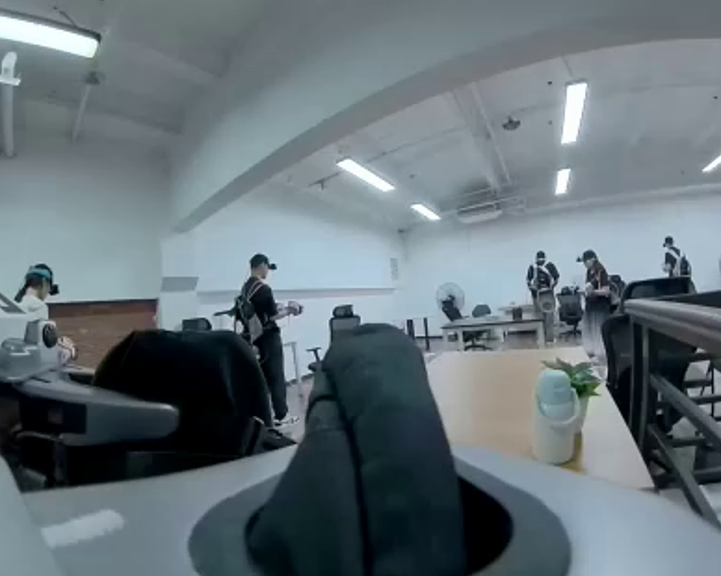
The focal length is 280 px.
What's the camera depth reading for the point at column 541, row 212? Reply in plain English. The depth is 18.0 ft.
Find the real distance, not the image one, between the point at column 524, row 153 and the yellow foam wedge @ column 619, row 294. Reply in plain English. No yellow foam wedge in view, so I can't say.
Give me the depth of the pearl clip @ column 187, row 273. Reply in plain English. I can't tell, because I don't see any pearl clip.
In terms of distance to the camera, which is greater: the point at column 484, row 158 or the point at column 428, row 236? Reply in plain English. That would be the point at column 428, row 236.
I'd like the distance from the camera to the white bottle. Reply in plain English. Its depth is about 1.4 ft.
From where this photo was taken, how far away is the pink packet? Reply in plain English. I can't answer that: there isn't a pink packet in the photo.
Do you have the wooden table in sight? Answer yes or no. yes
